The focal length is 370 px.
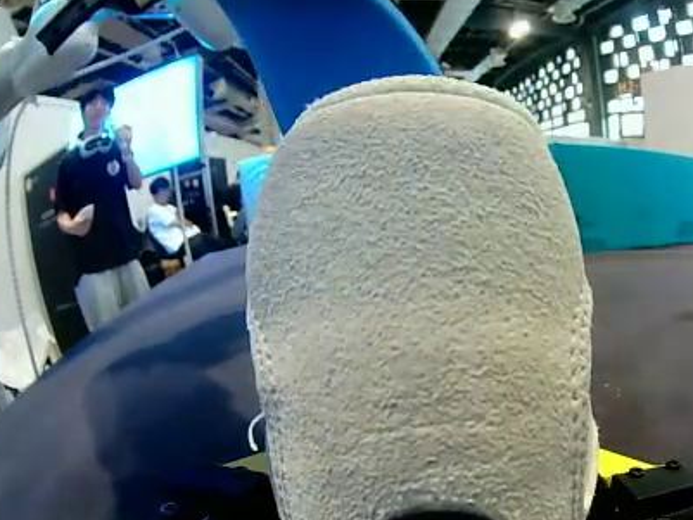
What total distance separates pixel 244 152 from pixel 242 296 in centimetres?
604.2

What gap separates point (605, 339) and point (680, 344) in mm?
54

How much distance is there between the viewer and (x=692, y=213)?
1.165 ft

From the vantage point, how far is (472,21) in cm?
512.9

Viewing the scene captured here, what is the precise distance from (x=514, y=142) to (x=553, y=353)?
0.040m

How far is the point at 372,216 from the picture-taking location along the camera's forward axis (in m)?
0.062

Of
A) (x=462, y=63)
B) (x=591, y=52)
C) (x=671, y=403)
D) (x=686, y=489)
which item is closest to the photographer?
(x=686, y=489)

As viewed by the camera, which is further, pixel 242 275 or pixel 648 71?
pixel 648 71

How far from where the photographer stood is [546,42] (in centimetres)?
515.2

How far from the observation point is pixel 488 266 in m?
0.057

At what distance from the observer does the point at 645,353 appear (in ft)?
0.513

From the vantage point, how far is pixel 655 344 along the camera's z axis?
0.528 feet

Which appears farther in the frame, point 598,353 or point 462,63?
point 462,63

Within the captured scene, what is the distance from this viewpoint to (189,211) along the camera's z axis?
13.528 feet

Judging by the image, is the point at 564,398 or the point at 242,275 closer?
the point at 564,398

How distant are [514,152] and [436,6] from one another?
6.460 meters

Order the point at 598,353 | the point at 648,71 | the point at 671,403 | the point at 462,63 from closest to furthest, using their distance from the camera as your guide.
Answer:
the point at 671,403, the point at 598,353, the point at 648,71, the point at 462,63

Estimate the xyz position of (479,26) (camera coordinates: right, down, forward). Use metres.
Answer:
(1.982, -4.239, 5.187)

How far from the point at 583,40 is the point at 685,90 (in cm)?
241.2

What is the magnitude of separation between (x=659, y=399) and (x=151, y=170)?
2.260m

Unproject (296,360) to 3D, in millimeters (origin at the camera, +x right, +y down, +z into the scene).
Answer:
(-9, 18, 64)

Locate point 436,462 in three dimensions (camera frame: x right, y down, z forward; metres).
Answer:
(0.013, 0.032, 0.050)

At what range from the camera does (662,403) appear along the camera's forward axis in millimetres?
113
